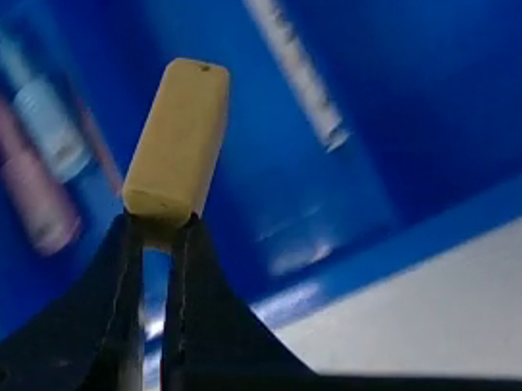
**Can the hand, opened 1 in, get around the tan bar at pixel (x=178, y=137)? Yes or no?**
yes

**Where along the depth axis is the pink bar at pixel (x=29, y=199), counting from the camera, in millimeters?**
The pink bar at pixel (x=29, y=199) sits about 351 mm away.

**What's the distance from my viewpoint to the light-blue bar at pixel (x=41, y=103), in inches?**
It's about 13.8 in away.

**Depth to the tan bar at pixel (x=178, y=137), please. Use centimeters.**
Depth: 14.0 cm.

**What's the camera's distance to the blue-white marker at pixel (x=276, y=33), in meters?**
About 0.311 m.

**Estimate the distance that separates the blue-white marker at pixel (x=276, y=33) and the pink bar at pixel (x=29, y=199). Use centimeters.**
They're about 13.7 cm apart.

